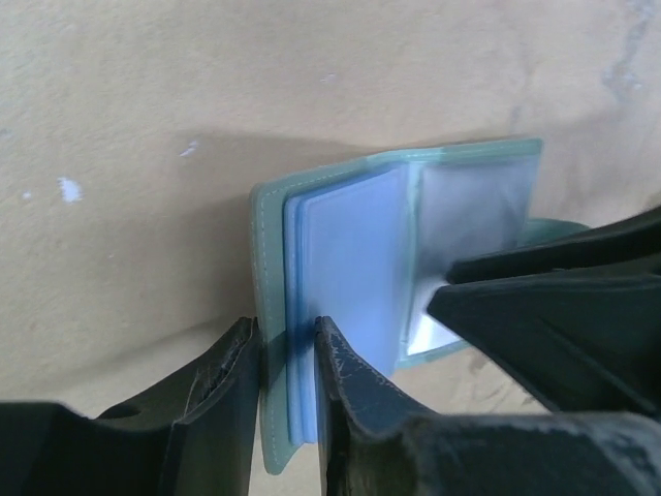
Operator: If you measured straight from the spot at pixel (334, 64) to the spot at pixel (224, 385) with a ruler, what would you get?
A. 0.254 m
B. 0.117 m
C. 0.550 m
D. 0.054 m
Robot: B.
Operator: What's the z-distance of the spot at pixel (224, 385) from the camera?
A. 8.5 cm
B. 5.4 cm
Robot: A.
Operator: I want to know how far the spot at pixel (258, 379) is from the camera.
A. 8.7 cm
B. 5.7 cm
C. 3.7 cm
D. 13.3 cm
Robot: D.
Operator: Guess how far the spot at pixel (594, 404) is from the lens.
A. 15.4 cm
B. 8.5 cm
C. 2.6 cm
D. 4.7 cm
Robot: A.
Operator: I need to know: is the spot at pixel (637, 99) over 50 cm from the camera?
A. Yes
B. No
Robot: B.
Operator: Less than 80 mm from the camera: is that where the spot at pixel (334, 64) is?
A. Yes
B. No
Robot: B.
